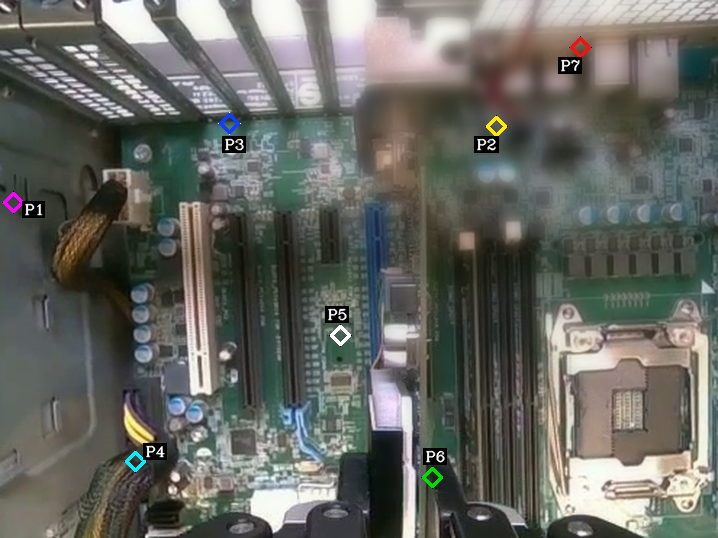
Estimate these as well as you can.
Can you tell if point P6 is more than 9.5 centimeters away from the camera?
yes
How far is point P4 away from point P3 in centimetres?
15.0 centimeters
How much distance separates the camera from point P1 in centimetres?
19.2 centimeters
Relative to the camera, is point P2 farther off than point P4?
yes
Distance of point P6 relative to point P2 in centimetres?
16.7 centimeters
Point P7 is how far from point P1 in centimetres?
22.6 centimeters
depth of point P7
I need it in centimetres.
24.3 centimeters
